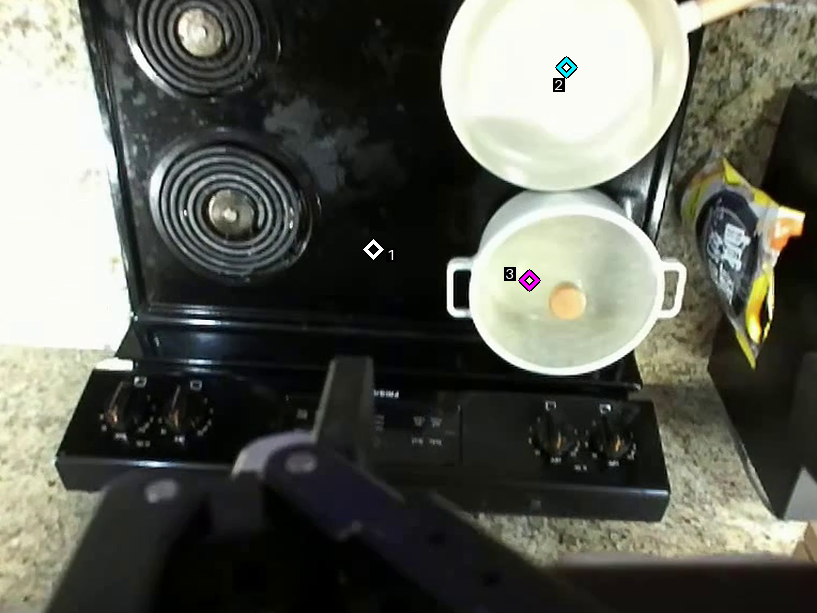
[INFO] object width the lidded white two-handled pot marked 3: 241 mm
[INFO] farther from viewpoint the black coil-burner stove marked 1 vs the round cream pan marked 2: The black coil-burner stove
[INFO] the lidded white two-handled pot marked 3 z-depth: 1016 mm
